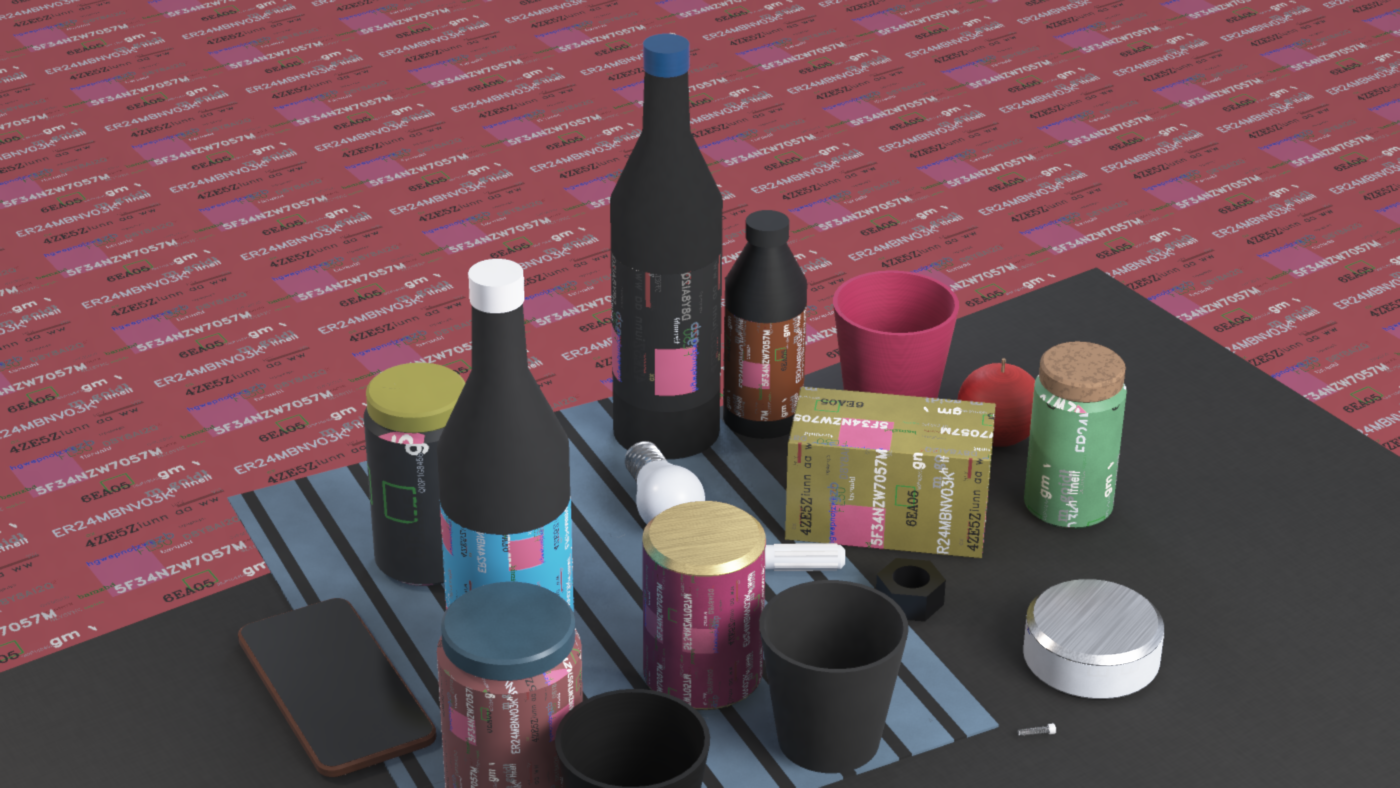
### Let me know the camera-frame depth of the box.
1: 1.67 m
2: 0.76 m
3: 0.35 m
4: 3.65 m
1

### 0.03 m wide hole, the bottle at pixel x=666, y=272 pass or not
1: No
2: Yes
1

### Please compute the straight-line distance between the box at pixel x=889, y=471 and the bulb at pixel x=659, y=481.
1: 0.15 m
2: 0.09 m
1

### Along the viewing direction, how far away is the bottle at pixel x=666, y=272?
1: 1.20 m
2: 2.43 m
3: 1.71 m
3

